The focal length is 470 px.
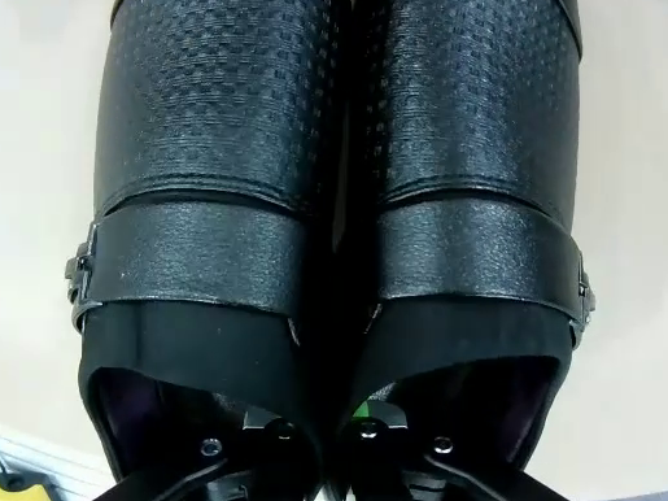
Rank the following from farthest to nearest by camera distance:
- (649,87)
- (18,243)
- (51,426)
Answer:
(51,426) → (18,243) → (649,87)

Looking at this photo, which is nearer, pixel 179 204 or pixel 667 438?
pixel 179 204

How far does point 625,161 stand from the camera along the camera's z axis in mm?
197

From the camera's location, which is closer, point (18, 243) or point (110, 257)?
point (110, 257)

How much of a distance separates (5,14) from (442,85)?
212 millimetres

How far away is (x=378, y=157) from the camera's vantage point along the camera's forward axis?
0.112m

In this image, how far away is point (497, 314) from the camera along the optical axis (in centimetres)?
9.4

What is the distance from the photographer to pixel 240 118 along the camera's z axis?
0.101 metres

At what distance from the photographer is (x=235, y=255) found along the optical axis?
0.098 meters

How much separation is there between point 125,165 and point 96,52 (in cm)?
11.7

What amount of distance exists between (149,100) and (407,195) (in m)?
0.065

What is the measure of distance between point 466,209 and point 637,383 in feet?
0.766

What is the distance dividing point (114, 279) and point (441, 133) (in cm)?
8.1

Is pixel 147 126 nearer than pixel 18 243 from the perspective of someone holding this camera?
Yes

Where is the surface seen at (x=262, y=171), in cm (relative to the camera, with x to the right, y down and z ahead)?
(-1.6, -1.7, 10.3)

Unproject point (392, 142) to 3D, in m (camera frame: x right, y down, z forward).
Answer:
(0.014, -0.026, 0.110)

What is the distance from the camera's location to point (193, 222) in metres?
0.097

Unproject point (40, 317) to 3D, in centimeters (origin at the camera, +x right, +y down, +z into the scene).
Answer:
(-16.3, 3.8, 22.5)

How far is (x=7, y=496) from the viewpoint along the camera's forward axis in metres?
0.402

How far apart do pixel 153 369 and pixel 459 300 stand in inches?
2.55

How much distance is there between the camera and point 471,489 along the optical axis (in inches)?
3.44

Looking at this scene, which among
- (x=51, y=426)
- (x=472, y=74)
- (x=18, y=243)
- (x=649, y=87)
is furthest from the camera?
(x=51, y=426)

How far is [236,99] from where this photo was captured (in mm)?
101
